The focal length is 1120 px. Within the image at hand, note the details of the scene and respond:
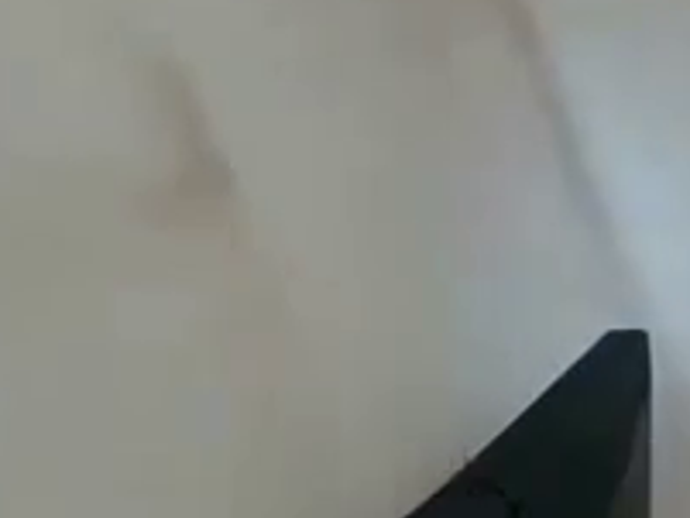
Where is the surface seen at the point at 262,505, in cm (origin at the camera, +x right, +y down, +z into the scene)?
(-0.8, 2.8, 13.4)

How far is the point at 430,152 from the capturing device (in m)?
0.14

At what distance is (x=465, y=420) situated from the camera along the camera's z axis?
0.14m

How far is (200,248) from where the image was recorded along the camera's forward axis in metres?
0.14

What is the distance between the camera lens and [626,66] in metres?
0.15

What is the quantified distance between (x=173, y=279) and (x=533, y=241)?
4.3 centimetres

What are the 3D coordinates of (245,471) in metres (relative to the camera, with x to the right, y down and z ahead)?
(-0.010, 0.024, 0.135)

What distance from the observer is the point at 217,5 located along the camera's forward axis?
5.85 inches

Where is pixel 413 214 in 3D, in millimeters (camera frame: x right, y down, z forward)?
(9, -6, 142)

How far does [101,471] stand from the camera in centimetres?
13.5

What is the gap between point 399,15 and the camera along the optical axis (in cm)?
14.8

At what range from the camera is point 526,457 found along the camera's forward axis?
76mm

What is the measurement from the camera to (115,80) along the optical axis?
5.75 inches
